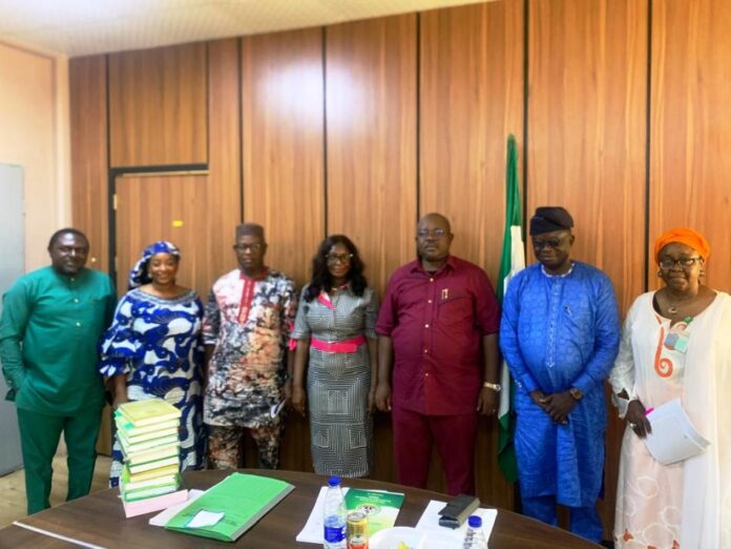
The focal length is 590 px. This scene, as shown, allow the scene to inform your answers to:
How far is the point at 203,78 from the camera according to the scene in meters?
4.00

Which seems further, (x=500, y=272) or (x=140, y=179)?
(x=140, y=179)

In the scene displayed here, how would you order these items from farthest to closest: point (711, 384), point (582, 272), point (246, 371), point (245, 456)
1. point (245, 456)
2. point (246, 371)
3. point (582, 272)
4. point (711, 384)

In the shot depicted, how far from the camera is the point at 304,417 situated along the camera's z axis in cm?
375

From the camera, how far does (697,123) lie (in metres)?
2.92

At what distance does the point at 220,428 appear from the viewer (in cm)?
332

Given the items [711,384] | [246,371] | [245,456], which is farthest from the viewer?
[245,456]

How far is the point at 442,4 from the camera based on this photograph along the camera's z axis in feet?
11.0

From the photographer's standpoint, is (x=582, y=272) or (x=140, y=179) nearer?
(x=582, y=272)

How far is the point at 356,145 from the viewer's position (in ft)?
11.9

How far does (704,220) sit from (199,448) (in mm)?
2990

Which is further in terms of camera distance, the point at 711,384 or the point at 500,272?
the point at 500,272

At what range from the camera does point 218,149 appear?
13.1ft

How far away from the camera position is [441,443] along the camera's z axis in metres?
3.04

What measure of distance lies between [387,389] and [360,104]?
1.73 m

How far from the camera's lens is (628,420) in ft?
8.11

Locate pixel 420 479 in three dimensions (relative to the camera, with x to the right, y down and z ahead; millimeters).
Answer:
(290, 1076, 3092)

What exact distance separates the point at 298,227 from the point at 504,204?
1.31m

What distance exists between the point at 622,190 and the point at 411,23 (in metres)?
1.55

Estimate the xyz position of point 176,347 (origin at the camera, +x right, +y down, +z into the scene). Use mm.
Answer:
(-1017, 394, 3168)

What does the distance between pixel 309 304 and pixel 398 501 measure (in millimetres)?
1527

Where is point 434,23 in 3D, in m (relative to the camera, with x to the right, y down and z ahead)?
(0.40, -1.46, 3.42)

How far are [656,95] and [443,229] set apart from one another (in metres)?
1.29
